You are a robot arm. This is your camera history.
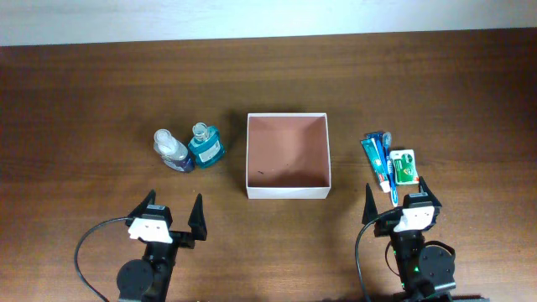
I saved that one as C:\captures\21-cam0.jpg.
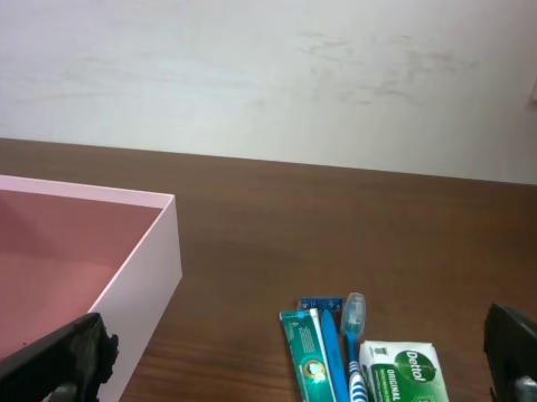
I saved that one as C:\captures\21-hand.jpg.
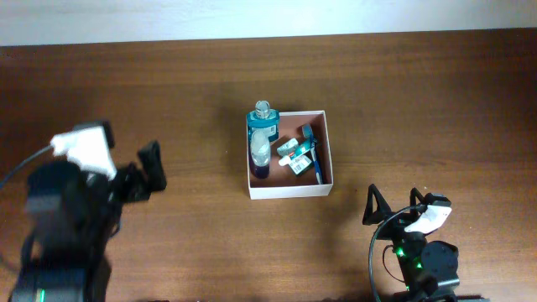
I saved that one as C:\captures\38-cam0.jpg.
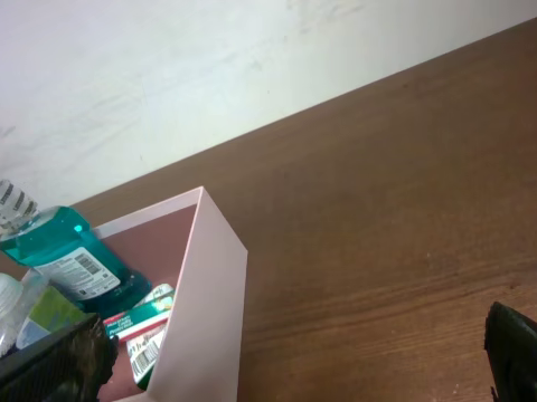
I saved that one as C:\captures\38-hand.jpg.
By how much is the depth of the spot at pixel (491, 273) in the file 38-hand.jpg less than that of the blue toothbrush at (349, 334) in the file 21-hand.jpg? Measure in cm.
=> 4.0 centimetres
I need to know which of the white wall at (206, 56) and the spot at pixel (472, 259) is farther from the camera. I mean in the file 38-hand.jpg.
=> the white wall at (206, 56)
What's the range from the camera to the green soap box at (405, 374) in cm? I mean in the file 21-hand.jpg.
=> 24.0 centimetres
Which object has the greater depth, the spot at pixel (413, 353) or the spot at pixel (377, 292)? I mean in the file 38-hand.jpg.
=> the spot at pixel (377, 292)
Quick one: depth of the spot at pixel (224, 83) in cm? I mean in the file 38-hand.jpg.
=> 58.5 centimetres
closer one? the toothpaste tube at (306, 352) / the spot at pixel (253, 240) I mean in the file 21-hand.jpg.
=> the toothpaste tube at (306, 352)
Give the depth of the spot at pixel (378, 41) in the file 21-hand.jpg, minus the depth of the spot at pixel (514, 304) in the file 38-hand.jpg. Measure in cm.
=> 30.2 centimetres
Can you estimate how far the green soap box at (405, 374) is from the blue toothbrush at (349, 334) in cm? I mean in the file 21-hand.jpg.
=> 5.8 centimetres
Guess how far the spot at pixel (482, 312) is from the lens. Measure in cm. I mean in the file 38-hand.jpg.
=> 23.4 centimetres
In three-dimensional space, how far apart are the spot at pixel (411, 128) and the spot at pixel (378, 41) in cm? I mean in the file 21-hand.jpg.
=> 15.2 centimetres
